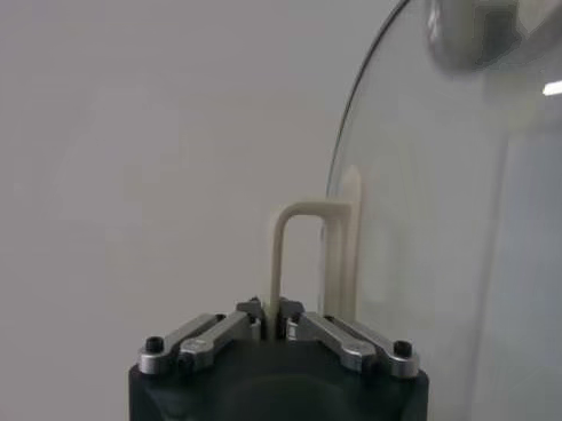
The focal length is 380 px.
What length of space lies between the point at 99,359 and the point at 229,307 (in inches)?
9.76

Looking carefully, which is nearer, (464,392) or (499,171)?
(499,171)

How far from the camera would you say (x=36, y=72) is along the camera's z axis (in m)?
0.586

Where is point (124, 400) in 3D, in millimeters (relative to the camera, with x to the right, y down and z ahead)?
(-271, 329, 626)

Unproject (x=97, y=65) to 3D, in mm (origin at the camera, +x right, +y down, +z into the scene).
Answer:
(-296, -233, 584)

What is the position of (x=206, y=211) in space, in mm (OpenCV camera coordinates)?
(-121, 1, 599)

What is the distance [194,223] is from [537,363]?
49.9 centimetres

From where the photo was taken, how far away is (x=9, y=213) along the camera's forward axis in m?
0.603

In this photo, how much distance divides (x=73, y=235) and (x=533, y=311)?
679 mm

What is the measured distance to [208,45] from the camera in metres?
0.579

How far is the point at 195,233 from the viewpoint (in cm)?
60.2

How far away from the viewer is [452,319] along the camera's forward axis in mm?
608

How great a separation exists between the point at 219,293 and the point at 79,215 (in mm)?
266

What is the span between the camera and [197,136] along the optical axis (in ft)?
1.936

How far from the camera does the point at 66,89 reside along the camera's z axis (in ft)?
1.927

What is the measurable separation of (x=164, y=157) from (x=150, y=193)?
6.3cm

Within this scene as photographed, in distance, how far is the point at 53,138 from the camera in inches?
23.37

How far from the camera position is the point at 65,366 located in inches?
24.52

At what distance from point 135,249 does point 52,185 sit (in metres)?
0.177
